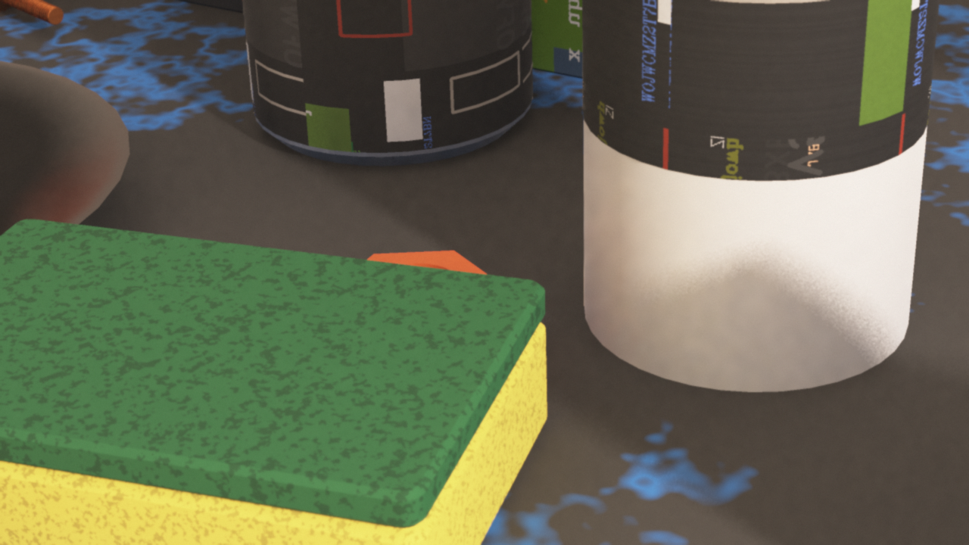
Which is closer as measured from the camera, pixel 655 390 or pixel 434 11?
pixel 655 390

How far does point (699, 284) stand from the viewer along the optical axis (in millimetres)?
292

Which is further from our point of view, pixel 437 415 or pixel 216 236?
pixel 216 236

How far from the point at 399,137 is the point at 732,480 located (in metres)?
0.135

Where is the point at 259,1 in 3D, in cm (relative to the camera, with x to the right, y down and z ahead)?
(-4.9, -5.9, 38.1)

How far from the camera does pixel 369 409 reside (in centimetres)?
24.8

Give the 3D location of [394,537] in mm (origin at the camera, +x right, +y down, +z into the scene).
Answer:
(-12, 36, 233)

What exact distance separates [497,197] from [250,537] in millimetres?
146

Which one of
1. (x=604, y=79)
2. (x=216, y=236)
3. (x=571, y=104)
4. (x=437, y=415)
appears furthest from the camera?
(x=571, y=104)

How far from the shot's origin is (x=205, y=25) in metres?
0.475

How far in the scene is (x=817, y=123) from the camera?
0.908ft

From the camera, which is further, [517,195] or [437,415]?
[517,195]

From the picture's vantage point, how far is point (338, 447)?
0.785 feet

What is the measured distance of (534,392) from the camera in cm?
28.0

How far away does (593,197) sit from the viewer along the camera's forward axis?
306 millimetres

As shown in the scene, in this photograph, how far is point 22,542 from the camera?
25.5 centimetres

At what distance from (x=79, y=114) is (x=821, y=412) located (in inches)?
7.10

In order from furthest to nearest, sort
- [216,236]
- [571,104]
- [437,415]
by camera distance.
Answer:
1. [571,104]
2. [216,236]
3. [437,415]

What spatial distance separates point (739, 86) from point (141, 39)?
23.6 cm

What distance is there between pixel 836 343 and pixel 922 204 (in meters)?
0.077

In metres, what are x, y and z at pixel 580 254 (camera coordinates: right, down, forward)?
(0.019, -0.004, 0.347)

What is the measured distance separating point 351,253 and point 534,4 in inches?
4.24

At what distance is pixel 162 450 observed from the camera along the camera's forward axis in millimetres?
240
